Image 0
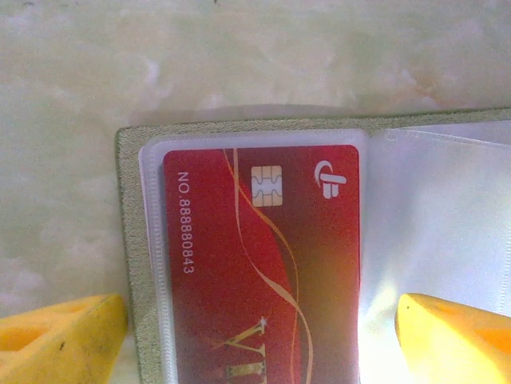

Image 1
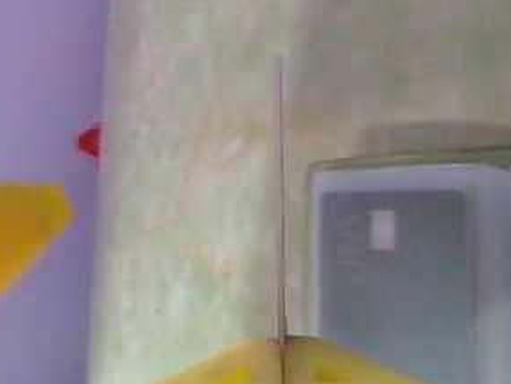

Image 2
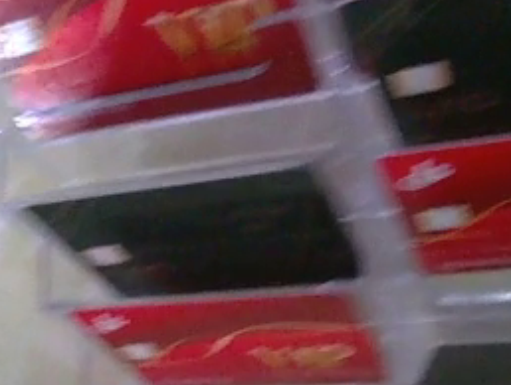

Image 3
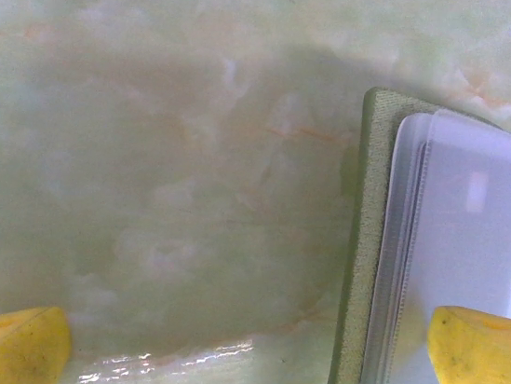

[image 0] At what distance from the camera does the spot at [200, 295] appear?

about 89 millimetres

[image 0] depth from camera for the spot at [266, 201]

about 89 millimetres

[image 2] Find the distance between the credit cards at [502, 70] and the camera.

about 168 millimetres

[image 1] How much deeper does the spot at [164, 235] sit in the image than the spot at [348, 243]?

about 231 millimetres

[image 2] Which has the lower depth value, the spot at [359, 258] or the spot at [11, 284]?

the spot at [359, 258]

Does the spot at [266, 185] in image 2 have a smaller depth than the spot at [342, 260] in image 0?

no

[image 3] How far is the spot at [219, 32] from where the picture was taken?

about 98 millimetres

